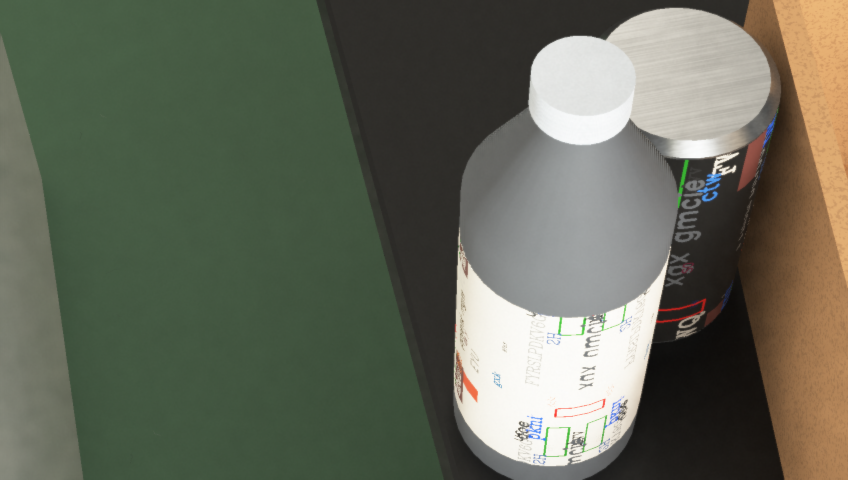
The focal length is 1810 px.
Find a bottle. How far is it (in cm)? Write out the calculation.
Position in the image: (560, 270)
Opposite edges: (458, 254), (667, 262)
Size in the image = √((667 − 458)² + (262 − 254)²) = 209 px
Real size ≈ 6.6 cm
Depth = focal length × real size / size in the image = 1810 × 6.6 / 209 = 57.2 cm
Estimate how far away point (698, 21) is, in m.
0.62
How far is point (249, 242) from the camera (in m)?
1.47
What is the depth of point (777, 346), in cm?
65.0
